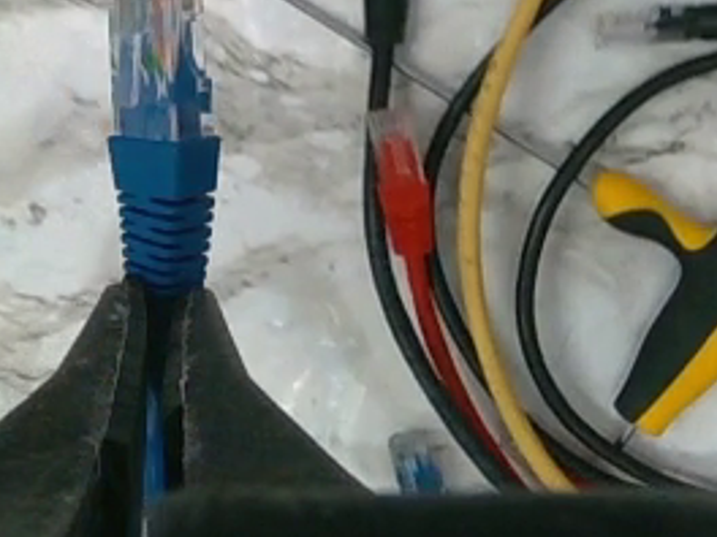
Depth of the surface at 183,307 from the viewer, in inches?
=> Around 5.2 inches.
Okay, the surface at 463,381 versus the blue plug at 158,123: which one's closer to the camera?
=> The blue plug at 158,123, by the look of it.
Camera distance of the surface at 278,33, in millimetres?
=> I'd say 323 millimetres.
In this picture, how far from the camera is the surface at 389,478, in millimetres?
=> The surface at 389,478 sits about 344 millimetres away.
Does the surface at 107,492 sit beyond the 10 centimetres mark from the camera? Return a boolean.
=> false
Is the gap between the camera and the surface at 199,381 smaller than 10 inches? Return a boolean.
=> true
